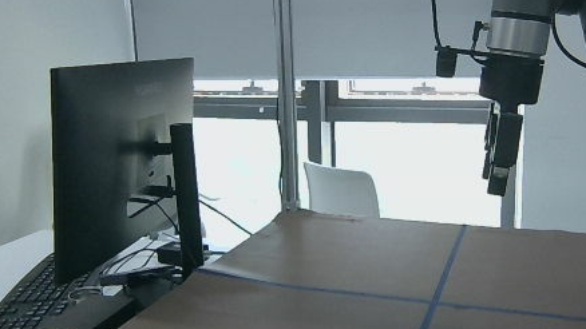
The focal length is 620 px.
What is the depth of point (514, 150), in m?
0.707
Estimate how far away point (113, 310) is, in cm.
99.5
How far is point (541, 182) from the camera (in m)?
1.509
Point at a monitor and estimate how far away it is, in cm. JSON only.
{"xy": [125, 183], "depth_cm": 103.1}
